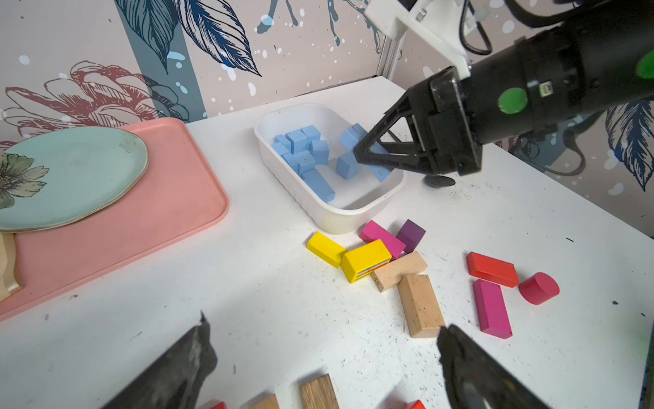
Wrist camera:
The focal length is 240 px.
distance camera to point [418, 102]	6.8 in
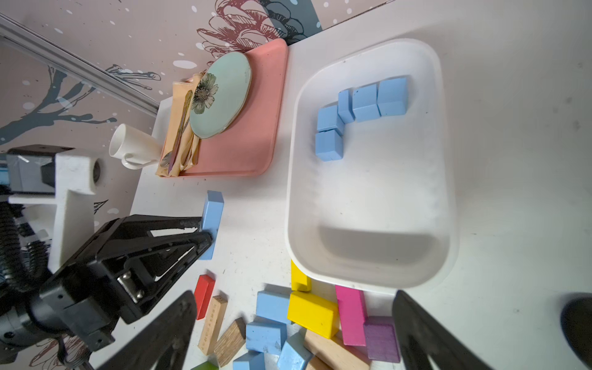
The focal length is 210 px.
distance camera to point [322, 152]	11.1 in
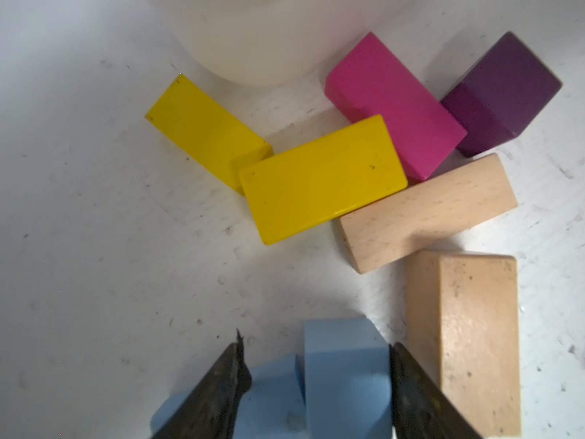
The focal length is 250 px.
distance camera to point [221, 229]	4.7 in
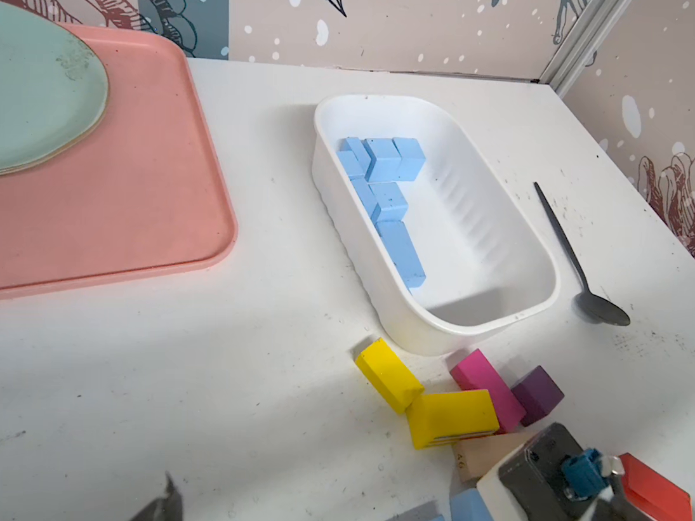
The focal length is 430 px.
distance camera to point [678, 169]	24.1 in
